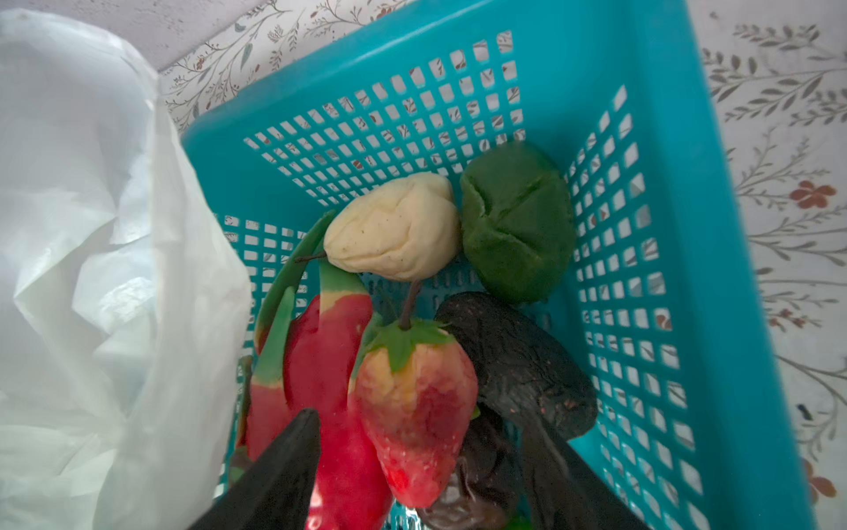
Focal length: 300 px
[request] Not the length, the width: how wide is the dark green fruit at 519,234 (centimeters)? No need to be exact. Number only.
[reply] 5
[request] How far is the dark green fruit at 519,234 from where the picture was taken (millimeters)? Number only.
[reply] 141
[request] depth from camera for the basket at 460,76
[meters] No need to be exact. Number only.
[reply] 0.14
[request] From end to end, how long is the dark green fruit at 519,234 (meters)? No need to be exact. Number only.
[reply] 0.08
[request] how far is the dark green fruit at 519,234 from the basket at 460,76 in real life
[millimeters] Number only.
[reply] 77
